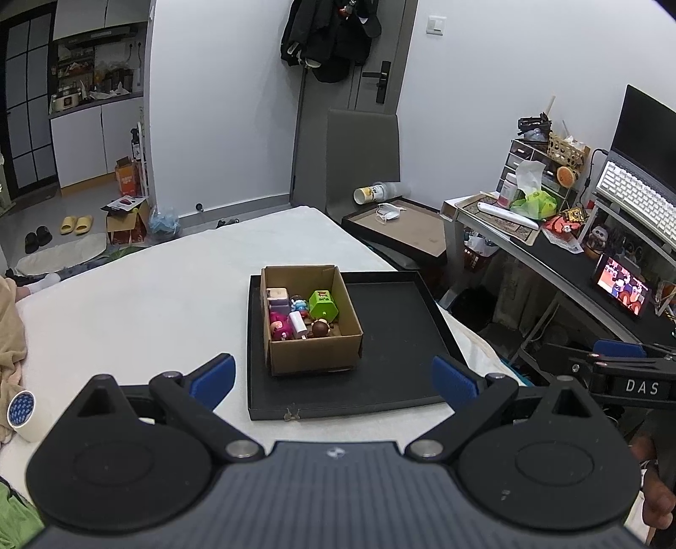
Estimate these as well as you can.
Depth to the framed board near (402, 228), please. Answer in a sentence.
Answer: From the viewpoint of this photo, the framed board near (402, 228) is 109.0 cm away.
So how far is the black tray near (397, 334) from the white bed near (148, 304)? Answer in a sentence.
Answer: A straight line from the black tray near (397, 334) to the white bed near (148, 304) would be 55.3 cm long.
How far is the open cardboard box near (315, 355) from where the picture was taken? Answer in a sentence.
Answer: Along the camera's viewing axis, the open cardboard box near (315, 355) is 50.4 cm out.
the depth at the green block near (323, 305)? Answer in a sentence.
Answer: The estimated depth of the green block near (323, 305) from the camera is 61.0 cm.
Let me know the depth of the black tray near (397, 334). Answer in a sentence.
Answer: From the viewpoint of this photo, the black tray near (397, 334) is 64.9 cm away.
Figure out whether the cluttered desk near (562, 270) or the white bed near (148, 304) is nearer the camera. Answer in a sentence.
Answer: Between the white bed near (148, 304) and the cluttered desk near (562, 270), the lens is nearest to the cluttered desk.
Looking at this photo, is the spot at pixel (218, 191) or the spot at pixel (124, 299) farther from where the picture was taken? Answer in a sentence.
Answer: Seen from the camera, of the spot at pixel (218, 191) and the spot at pixel (124, 299) the further one is the spot at pixel (218, 191).
